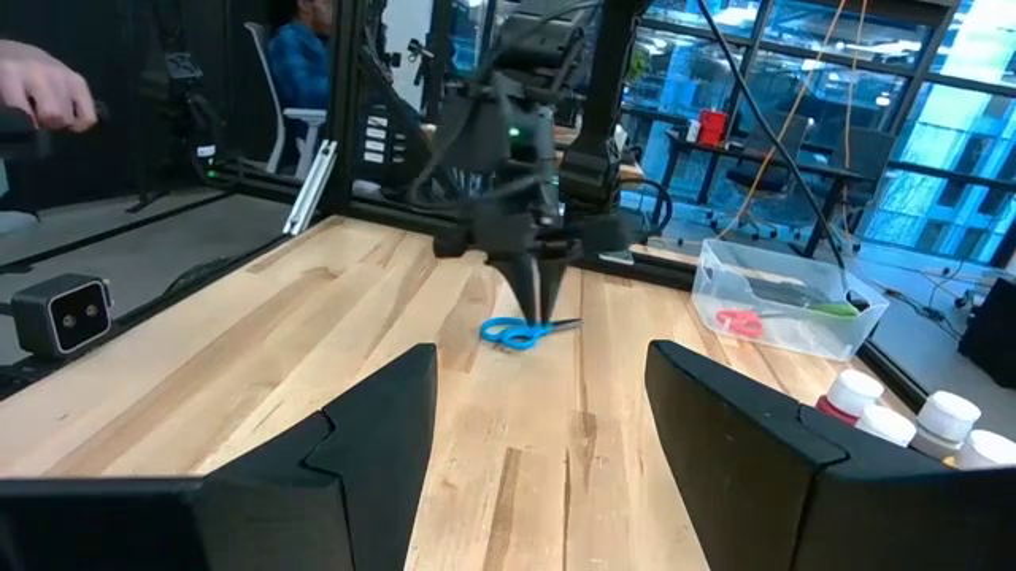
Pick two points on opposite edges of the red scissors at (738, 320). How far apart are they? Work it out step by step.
Real span ≈ 5.5 cm
Opposite edges: (716, 315), (762, 327)
Apparent span = √((762 − 716)² + (327 − 315)²) = 48 px
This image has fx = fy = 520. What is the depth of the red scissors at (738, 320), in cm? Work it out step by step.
Distance from the camera = focal length × real span ÷ apparent span = 520 × 5.5 ÷ 48 = 59.6 cm
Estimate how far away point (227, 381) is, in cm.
38.2
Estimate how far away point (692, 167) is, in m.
3.718
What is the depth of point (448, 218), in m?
0.769
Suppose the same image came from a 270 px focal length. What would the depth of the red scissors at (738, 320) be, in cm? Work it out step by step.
Distance from the camera = focal length × real span ÷ apparent span = 270 × 5.5 ÷ 48 = 30.9 cm
